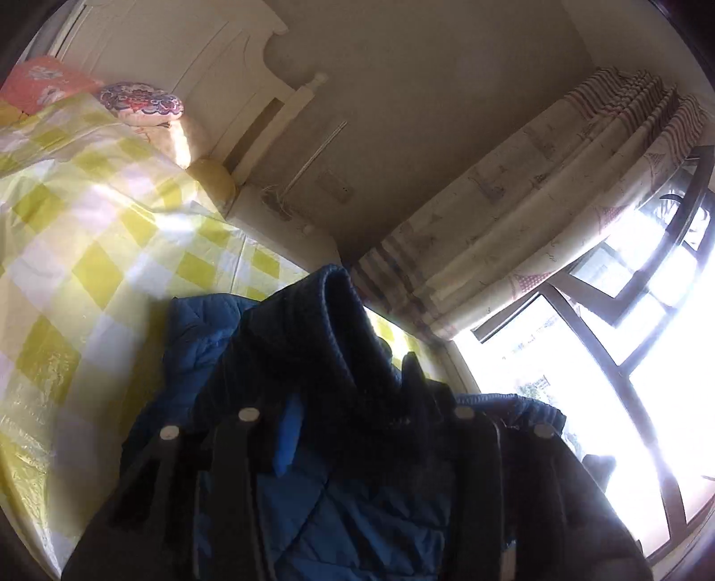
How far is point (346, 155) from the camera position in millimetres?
1068

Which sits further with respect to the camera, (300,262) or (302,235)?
(302,235)

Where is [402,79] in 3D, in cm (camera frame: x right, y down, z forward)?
(19.1, -88.5, 86.6)

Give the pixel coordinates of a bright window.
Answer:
[626, 357]

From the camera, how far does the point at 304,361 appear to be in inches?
4.62

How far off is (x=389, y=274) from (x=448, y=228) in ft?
0.998

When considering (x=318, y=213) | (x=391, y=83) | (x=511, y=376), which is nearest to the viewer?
(x=391, y=83)

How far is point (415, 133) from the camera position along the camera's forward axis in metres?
1.032

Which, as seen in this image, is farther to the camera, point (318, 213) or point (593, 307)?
point (318, 213)

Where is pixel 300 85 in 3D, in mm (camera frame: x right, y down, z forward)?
(-218, -814, 827)

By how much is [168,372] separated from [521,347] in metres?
1.250

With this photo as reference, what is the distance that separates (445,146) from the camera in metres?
1.081

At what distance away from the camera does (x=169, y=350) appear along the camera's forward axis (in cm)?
22.6

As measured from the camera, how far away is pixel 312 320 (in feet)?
0.380

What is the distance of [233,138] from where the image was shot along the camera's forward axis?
0.889m

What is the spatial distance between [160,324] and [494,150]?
1255 mm

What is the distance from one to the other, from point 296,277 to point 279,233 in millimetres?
467

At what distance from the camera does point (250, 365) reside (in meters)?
0.124
